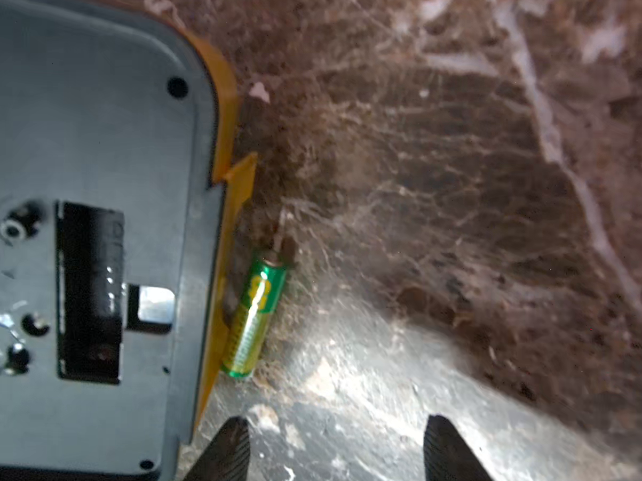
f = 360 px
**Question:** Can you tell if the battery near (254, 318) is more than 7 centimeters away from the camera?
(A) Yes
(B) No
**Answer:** (A)

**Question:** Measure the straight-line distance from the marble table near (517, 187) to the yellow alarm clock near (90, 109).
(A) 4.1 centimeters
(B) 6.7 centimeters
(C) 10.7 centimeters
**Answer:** (C)

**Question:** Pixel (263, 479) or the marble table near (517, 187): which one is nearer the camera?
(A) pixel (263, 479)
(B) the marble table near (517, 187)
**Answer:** (B)

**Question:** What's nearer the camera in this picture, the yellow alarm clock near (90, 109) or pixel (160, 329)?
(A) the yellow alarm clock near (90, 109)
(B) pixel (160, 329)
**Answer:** (A)

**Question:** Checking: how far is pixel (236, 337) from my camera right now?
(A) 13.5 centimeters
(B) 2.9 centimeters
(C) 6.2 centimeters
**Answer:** (A)

